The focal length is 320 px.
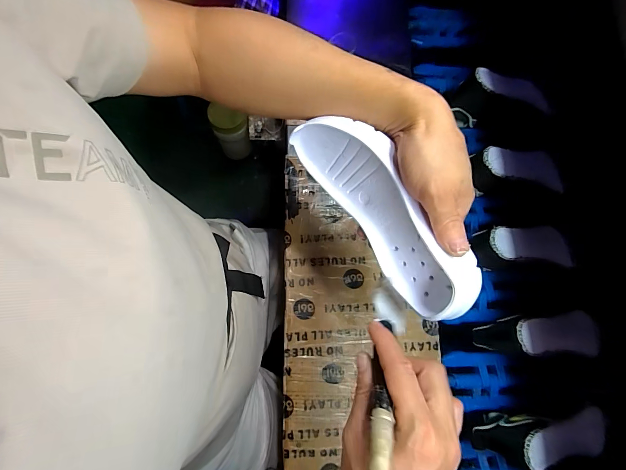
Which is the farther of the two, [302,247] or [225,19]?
[302,247]

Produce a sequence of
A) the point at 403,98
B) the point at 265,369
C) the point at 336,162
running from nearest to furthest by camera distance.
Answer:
1. the point at 403,98
2. the point at 336,162
3. the point at 265,369

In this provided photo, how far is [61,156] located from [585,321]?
703 millimetres

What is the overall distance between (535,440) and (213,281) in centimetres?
48.7

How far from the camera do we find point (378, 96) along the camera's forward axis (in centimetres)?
27.1

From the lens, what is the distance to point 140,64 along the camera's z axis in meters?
0.258

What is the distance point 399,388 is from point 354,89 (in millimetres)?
235

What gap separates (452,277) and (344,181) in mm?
143

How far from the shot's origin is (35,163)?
0.167m

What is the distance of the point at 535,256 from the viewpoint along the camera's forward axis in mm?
548

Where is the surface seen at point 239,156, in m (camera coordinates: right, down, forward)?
(-0.165, -0.175, 0.718)

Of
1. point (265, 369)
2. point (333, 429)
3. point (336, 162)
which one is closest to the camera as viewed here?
point (336, 162)

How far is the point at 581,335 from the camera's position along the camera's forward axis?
52.7 cm

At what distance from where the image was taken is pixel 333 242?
54.4 centimetres

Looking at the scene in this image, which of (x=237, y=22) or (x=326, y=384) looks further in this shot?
(x=326, y=384)

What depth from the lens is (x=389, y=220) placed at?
1.097 feet

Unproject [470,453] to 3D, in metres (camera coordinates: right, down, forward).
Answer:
(0.255, 0.355, 0.540)

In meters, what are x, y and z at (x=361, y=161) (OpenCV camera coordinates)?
(0.047, -0.072, 0.321)

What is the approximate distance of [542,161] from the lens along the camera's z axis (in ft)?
1.982

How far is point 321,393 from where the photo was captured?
494 mm

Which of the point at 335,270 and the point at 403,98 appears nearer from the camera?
the point at 403,98

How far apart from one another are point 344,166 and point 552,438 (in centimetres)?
48.1

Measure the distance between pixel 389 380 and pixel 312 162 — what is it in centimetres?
22.5
